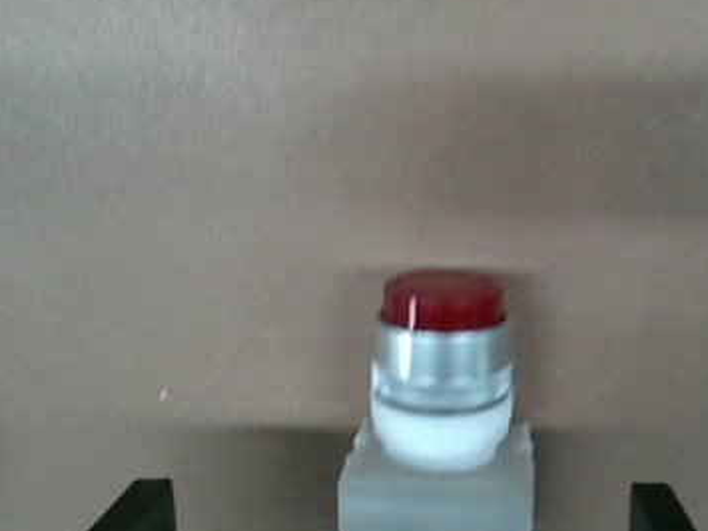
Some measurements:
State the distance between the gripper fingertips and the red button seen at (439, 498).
1 inch
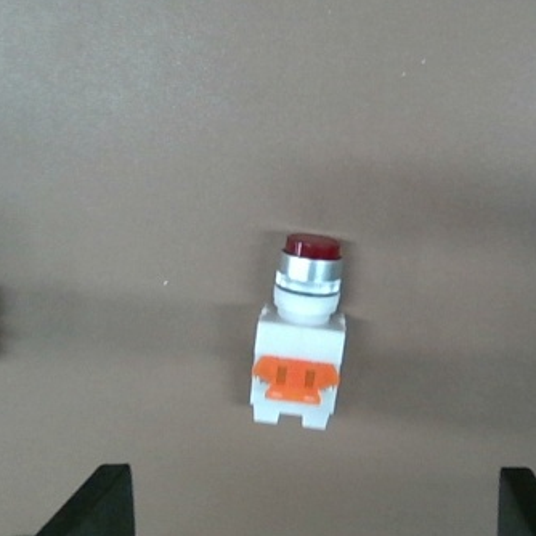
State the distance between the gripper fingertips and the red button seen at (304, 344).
4 inches
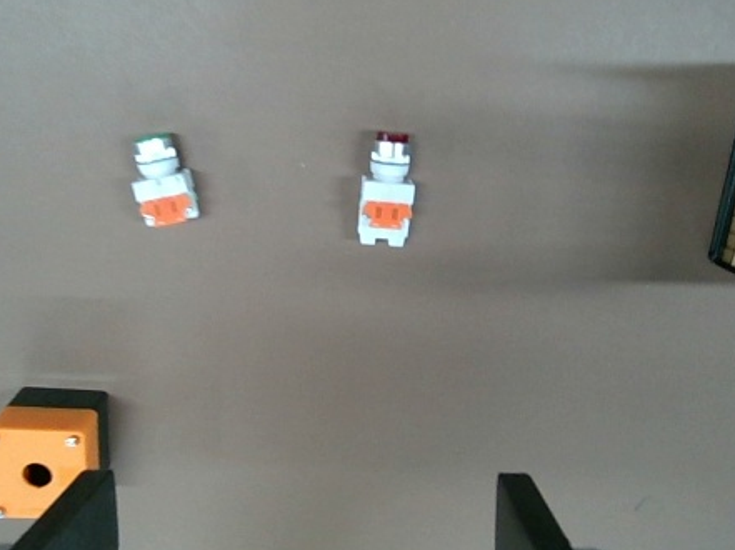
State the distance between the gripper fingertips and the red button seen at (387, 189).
13 inches
